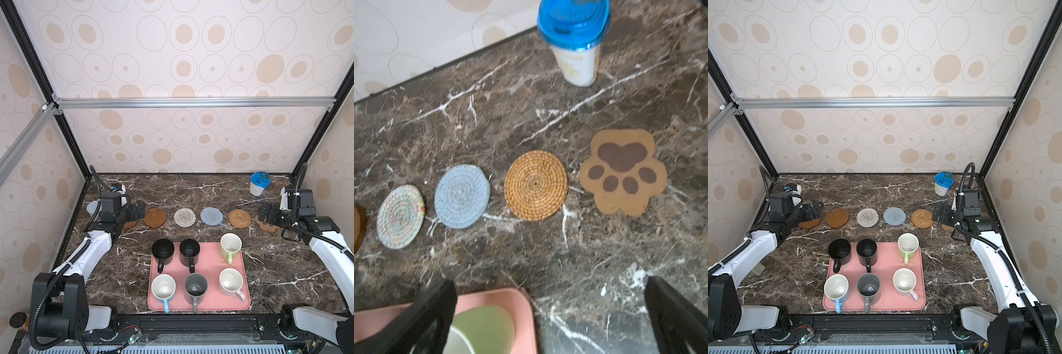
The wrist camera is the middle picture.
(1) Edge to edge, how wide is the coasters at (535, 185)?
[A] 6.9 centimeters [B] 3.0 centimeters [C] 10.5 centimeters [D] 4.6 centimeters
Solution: C
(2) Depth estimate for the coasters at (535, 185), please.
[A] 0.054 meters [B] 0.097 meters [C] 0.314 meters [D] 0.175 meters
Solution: C
